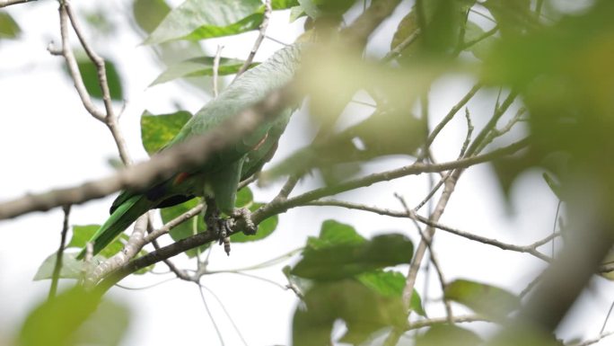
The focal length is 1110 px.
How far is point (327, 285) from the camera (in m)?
1.12
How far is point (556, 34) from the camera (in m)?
0.89
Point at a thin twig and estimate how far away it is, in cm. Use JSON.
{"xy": [378, 179], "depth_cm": 134.6}
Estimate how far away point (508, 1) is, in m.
0.99
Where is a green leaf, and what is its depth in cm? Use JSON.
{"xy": [354, 258], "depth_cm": 112.4}
